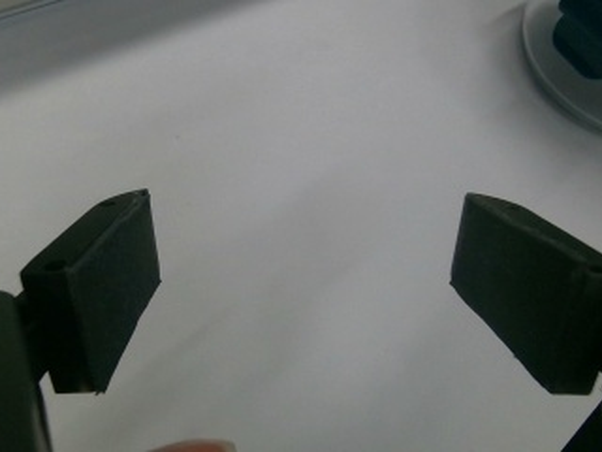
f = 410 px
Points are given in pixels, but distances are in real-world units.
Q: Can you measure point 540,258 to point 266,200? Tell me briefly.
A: About 12.2 cm.
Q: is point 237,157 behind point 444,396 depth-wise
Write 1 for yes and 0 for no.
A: 1
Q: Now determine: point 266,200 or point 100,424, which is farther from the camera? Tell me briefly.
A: Point 266,200.
